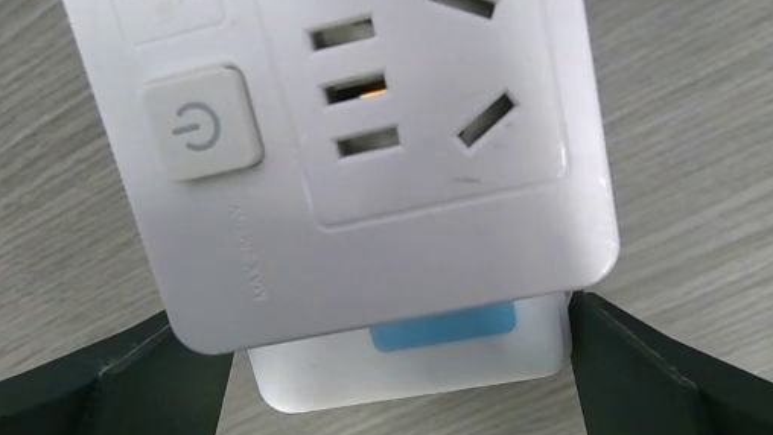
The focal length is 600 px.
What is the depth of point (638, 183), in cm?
15.6
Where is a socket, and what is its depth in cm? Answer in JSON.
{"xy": [411, 69], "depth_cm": 7.6}
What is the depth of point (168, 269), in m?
0.087
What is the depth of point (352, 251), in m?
0.084
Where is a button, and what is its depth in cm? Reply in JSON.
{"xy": [225, 157], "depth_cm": 8.0}
